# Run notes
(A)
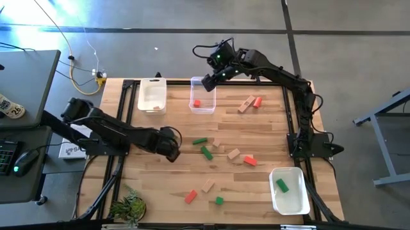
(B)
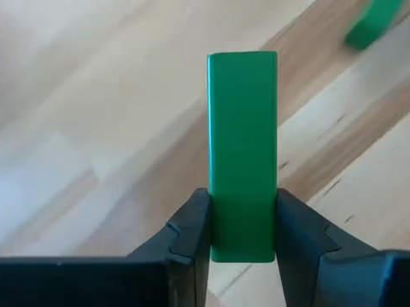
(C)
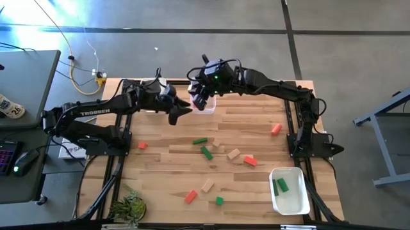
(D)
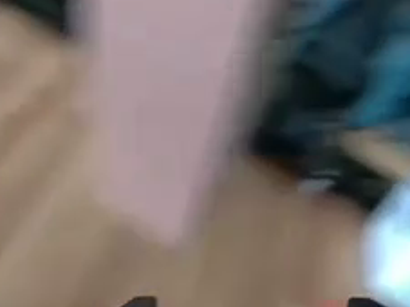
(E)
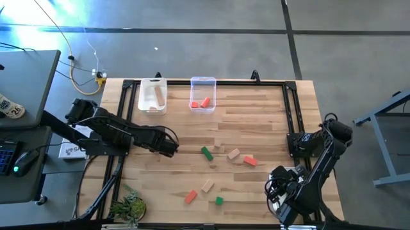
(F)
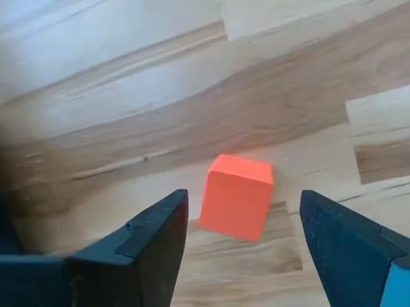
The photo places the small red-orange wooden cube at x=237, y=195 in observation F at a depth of 123 millimetres.
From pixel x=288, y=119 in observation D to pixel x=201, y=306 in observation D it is 278 millimetres.
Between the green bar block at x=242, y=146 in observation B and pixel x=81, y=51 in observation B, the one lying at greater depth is pixel x=81, y=51 in observation B.
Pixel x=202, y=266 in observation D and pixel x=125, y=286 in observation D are 80 millimetres apart.
